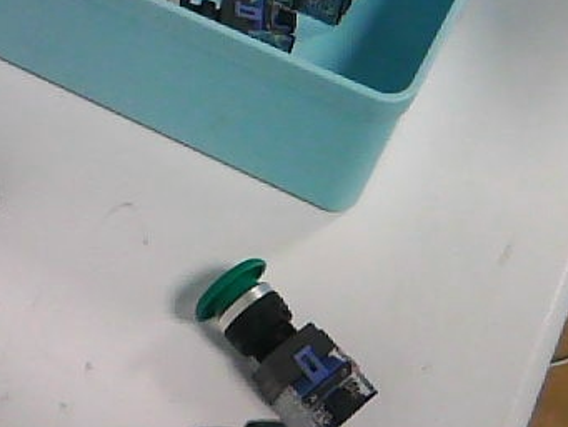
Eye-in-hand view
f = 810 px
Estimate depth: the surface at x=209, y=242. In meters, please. 0.389 meters
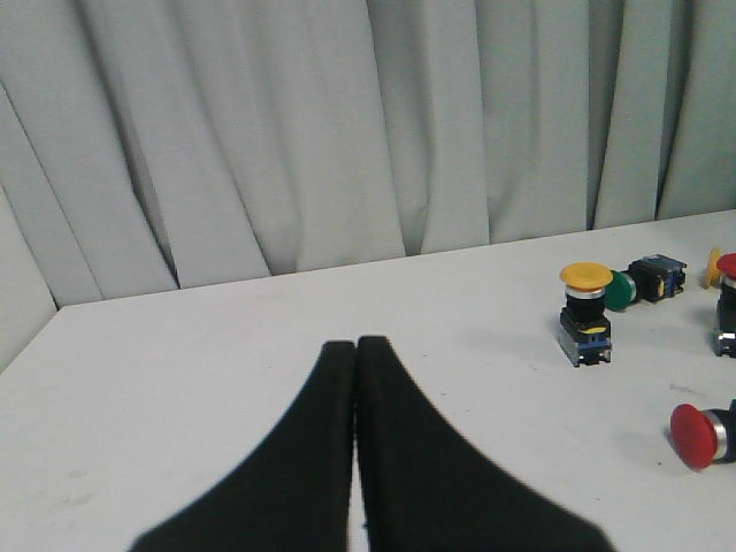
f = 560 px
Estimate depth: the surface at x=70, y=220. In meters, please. 0.638 meters
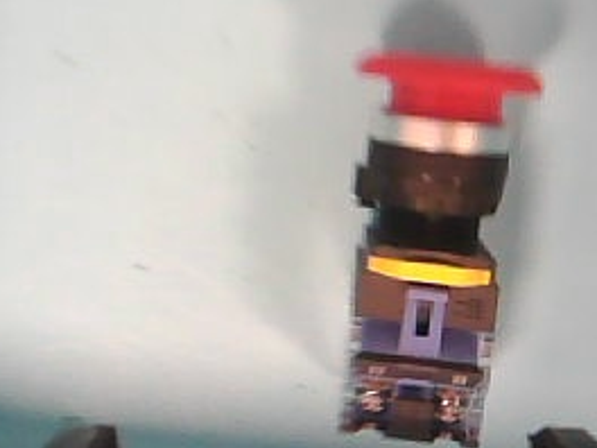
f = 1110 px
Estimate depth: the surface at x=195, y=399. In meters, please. 0.274 meters
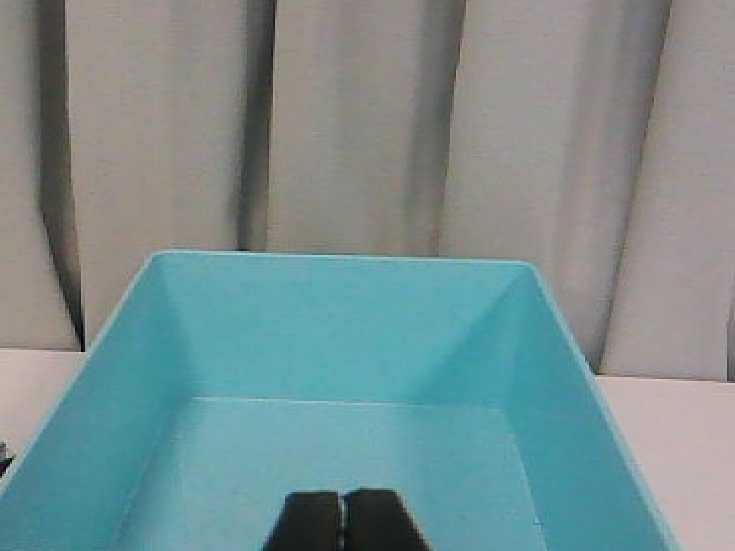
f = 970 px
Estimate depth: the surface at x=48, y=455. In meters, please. 0.396 meters
